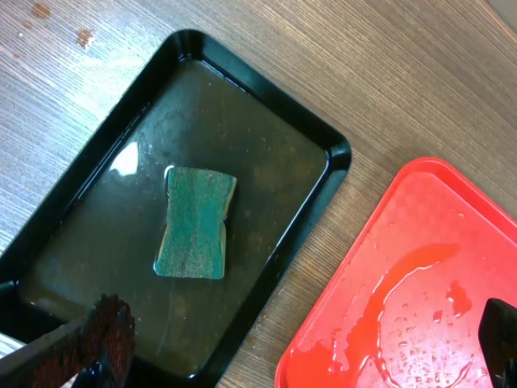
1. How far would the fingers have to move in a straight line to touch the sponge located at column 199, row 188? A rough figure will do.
22 cm
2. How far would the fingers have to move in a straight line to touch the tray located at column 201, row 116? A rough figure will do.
27 cm
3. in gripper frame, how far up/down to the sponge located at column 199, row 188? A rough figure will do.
5 cm down
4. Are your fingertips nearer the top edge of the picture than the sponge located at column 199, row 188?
no
